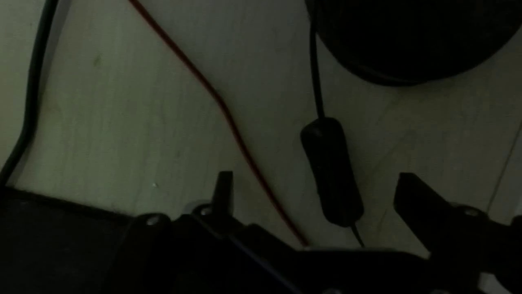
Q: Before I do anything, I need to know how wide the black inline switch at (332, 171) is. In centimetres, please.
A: 1.9 cm
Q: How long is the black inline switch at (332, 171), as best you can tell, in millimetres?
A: 61 mm
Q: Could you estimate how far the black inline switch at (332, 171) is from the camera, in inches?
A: 6.0 in
